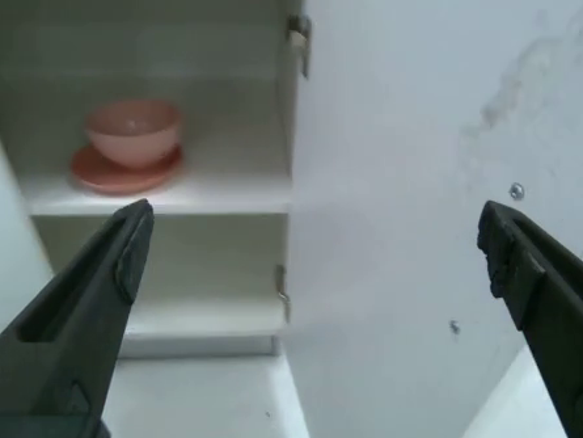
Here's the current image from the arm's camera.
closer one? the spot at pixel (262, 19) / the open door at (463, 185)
The open door at (463, 185)
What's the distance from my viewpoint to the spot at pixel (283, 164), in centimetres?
66.3 cm
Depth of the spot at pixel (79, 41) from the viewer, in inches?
33.3 in
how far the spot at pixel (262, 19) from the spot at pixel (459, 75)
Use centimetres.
73.1 cm
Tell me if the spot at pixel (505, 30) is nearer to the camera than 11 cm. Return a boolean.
False
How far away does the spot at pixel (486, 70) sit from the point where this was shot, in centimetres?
21.2 cm
